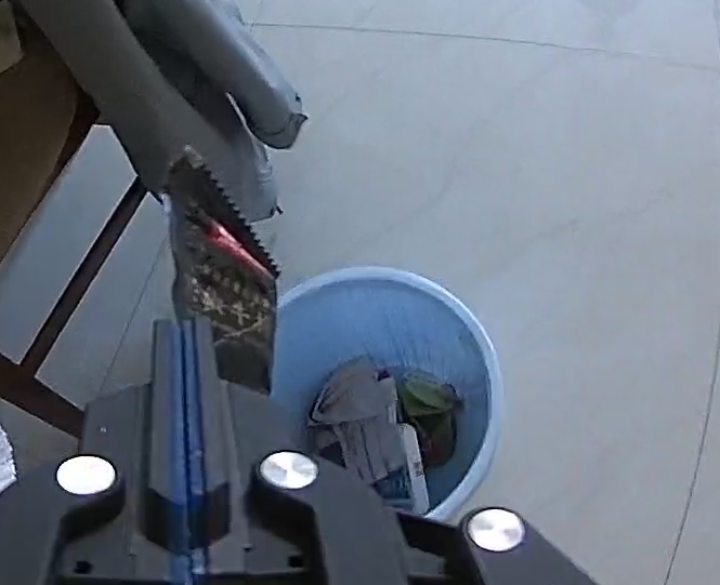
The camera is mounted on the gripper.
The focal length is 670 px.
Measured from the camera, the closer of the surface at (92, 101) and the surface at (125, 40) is the surface at (125, 40).
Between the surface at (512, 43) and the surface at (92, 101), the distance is 65.7 cm.
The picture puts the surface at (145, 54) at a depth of 51.2 cm.
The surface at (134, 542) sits 7.4 cm from the camera.
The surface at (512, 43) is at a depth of 95.5 cm.
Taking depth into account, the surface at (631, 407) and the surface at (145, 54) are 65.9 cm apart.
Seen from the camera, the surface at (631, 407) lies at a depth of 75.2 cm.
